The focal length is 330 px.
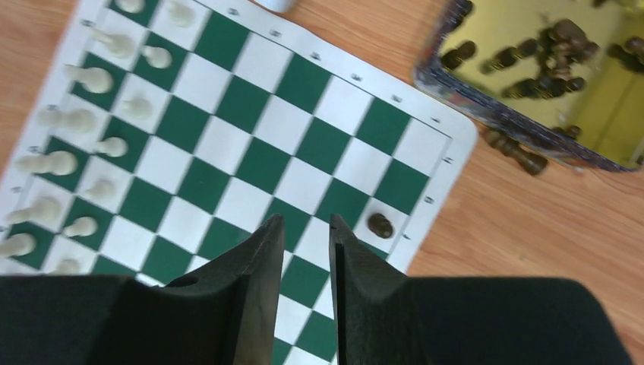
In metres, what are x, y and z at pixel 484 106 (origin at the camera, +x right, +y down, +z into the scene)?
(0.119, -0.053, 0.233)

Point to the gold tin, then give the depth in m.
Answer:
(486, 106), 0.231 m

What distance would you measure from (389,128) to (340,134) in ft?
0.133

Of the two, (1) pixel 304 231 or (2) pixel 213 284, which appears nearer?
(2) pixel 213 284

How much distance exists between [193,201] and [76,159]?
0.331ft

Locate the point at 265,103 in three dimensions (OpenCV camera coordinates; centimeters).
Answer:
(-4.3, -6.3, 26.5)

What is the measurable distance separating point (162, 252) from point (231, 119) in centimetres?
12.6

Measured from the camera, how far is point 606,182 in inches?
11.08

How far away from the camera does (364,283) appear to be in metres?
0.072

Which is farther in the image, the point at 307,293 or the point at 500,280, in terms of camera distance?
the point at 307,293

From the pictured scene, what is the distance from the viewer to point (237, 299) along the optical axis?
0.214ft

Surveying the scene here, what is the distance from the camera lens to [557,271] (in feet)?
0.944

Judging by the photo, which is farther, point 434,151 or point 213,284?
point 434,151

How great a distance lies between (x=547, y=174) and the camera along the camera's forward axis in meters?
0.279

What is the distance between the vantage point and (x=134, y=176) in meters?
0.268

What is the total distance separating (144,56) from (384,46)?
19.3 cm

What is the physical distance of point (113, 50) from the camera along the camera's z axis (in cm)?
25.1

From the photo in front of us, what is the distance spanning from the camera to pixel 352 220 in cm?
27.7
